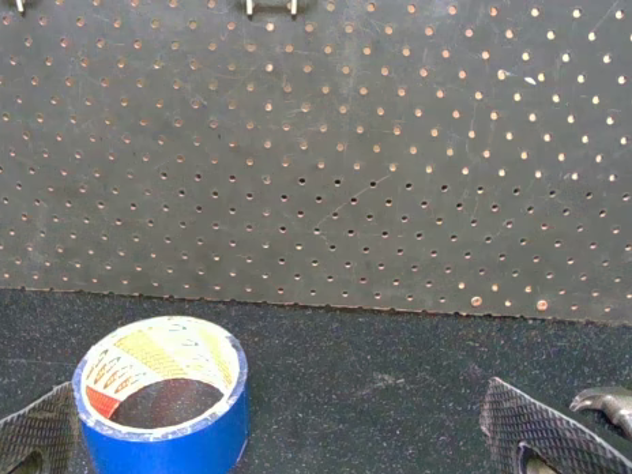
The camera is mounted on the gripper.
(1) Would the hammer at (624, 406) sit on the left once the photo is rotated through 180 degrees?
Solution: yes
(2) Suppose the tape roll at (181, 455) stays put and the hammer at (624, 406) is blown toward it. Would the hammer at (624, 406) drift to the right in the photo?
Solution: no
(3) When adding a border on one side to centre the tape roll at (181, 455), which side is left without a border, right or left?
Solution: right
